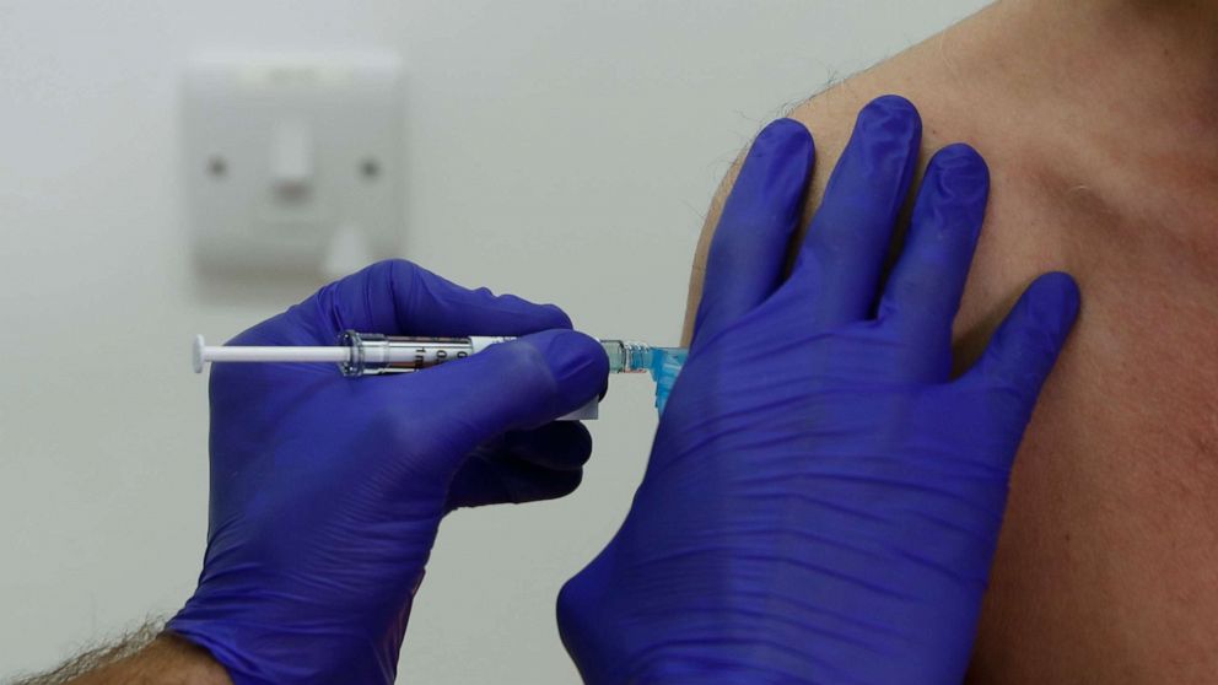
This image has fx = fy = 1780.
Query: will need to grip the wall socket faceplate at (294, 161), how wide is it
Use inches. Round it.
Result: 4 inches
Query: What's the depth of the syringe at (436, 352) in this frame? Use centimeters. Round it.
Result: 52 centimeters
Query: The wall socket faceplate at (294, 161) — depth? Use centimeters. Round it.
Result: 67 centimeters
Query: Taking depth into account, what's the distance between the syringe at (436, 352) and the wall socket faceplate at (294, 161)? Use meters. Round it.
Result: 0.18 meters
